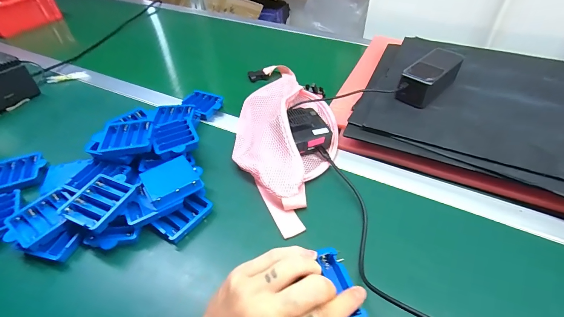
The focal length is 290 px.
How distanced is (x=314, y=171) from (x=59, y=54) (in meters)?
1.02

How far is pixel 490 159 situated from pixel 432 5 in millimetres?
717

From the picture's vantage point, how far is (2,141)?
1.783 feet

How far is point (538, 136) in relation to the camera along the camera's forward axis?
42.1 cm

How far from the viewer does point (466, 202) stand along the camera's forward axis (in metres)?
0.45

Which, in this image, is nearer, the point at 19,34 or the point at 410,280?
the point at 410,280

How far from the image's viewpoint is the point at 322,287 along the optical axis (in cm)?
21.2

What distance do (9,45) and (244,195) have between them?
2.966ft

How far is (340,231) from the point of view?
0.38 metres

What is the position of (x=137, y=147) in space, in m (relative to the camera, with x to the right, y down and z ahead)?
(-0.202, -0.015, 0.410)

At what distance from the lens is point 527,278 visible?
40.4 cm

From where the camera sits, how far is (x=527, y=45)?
2.711 feet

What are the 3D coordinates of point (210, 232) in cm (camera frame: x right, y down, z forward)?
(-9.4, 9.9, 38.8)

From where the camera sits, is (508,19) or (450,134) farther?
(508,19)

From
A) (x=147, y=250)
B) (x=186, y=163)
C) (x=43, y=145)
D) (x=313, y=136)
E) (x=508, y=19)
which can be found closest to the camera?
(x=147, y=250)

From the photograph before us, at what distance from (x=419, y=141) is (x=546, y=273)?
0.786 feet

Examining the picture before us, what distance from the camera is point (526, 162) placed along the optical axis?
0.39 metres

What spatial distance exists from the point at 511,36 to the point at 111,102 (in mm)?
1058

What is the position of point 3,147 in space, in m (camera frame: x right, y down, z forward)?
(-0.514, -0.021, 0.540)

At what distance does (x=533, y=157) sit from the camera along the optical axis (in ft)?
1.29

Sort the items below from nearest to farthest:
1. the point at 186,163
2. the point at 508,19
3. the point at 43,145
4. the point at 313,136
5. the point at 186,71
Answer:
the point at 186,163, the point at 313,136, the point at 43,145, the point at 508,19, the point at 186,71

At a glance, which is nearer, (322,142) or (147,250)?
(147,250)

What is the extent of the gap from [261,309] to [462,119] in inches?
16.48
